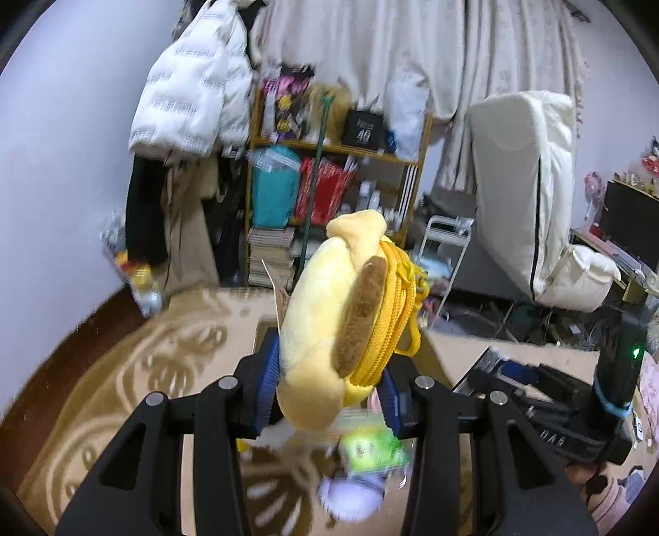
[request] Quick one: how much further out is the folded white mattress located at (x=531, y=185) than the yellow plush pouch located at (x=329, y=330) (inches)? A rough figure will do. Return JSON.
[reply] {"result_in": 19}
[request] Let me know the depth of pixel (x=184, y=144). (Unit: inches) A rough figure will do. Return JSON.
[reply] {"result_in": 23}
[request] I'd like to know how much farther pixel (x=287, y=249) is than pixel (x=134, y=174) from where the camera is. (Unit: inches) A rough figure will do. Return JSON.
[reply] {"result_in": 15}
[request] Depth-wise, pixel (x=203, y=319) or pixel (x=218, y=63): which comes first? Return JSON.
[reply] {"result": "pixel (x=203, y=319)"}
